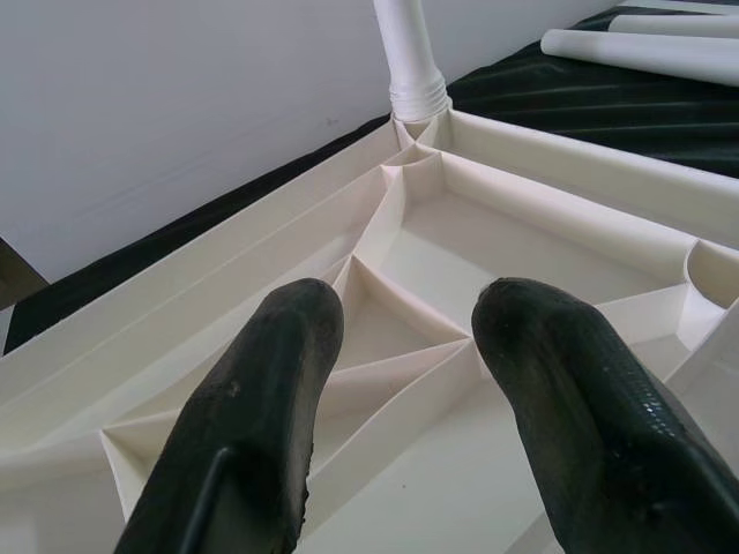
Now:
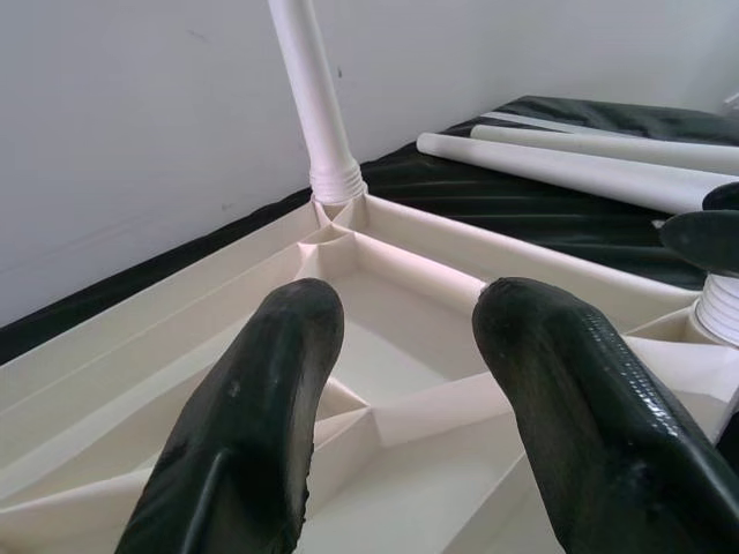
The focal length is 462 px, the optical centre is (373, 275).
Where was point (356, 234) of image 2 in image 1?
[442, 154]
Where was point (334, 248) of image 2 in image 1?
[419, 170]
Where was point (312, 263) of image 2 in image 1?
[397, 187]
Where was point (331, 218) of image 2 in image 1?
[415, 138]
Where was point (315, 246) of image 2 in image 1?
[400, 168]
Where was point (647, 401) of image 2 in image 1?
on the gripper
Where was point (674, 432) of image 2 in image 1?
on the gripper
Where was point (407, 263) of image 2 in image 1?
[498, 183]
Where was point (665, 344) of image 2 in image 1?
out of view
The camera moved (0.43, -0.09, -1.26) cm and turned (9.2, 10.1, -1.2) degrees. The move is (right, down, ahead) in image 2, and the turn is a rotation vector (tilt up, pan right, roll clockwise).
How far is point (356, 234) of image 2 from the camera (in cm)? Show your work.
Match in image 1: (442, 154)
Lens distortion: small
With the camera's turn undone = (442, 154) rotated by (-9.2, -10.1, 1.2) degrees = (361, 232)
Parallax in x = 361 - 356 = 5 px, too small to triangulate
Depth by eye ≈ 35.6 cm
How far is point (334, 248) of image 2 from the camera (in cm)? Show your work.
Match in image 1: (419, 170)
Lens distortion: small
With the camera's turn undone = (419, 170) rotated by (-9.2, -10.1, 1.2) degrees = (338, 246)
Parallax in x = 338 - 334 = 4 px, too small to triangulate
Depth by eye ≈ 35.7 cm
